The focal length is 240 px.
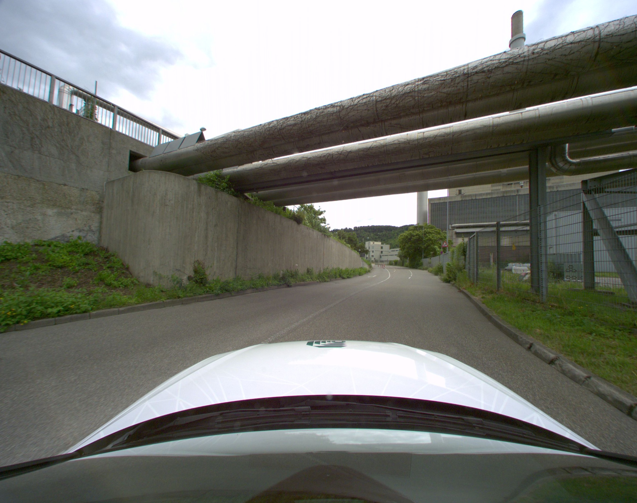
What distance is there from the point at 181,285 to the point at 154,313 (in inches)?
64.6

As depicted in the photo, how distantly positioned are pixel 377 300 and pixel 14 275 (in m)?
10.3

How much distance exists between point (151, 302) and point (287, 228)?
9.12m

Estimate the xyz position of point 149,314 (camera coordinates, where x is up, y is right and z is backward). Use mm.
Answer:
(-1586, -4318, -5932)

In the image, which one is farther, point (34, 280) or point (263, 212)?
point (263, 212)

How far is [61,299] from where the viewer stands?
525 centimetres

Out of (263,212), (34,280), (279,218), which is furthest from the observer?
(279,218)

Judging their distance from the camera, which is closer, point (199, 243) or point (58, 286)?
point (58, 286)

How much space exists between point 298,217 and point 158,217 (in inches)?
353

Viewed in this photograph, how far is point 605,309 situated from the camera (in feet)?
14.1

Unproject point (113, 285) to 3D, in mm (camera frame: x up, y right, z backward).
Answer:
(-1049, -6274, -7136)

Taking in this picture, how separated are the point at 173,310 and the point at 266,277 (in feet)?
18.4

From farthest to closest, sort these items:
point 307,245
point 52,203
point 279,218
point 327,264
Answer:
1. point 327,264
2. point 307,245
3. point 279,218
4. point 52,203

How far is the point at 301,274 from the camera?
16.0m

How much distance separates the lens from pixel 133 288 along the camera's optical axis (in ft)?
24.4

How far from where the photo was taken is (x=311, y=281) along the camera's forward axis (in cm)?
1475

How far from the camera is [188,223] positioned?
892 centimetres

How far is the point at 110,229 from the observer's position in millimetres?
9292

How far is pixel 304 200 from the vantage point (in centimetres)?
1501

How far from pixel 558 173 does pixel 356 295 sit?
7595 millimetres

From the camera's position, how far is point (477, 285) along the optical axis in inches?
413

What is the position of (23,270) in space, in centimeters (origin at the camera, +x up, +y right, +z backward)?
(-55, -824, -657)

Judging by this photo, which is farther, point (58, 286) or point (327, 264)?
point (327, 264)
